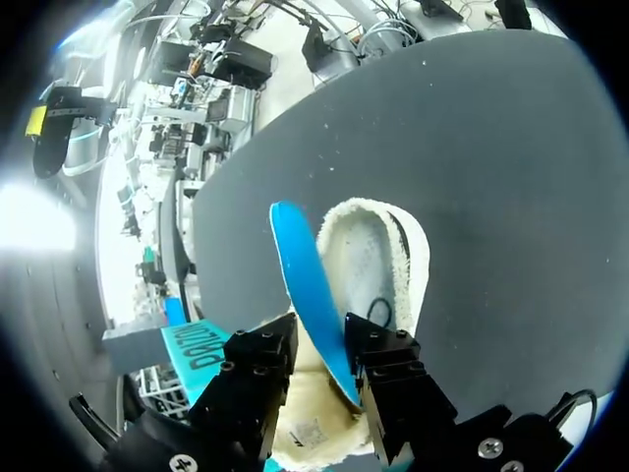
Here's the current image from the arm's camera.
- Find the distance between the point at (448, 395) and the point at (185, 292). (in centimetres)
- 133.0 cm
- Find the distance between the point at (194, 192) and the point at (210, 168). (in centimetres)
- 155.6 cm
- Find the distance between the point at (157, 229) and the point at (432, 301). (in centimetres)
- 288.1 cm
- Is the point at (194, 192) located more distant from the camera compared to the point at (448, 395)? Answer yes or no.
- yes
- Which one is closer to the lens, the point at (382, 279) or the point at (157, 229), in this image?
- the point at (382, 279)
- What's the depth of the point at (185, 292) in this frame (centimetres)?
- 104.6 cm
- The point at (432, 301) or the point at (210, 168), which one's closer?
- the point at (432, 301)
